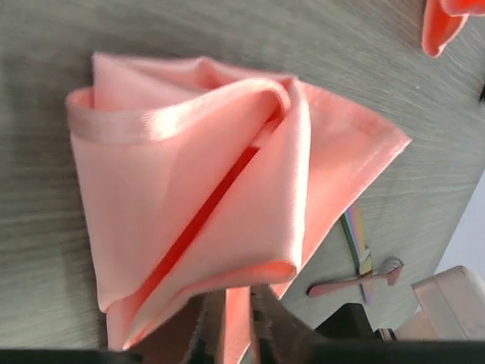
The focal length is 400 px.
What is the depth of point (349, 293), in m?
0.389
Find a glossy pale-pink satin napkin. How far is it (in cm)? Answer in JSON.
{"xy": [219, 169], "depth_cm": 12.9}
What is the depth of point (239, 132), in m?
0.128
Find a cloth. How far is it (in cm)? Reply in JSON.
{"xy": [450, 3], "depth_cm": 21.0}
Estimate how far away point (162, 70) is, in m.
0.127
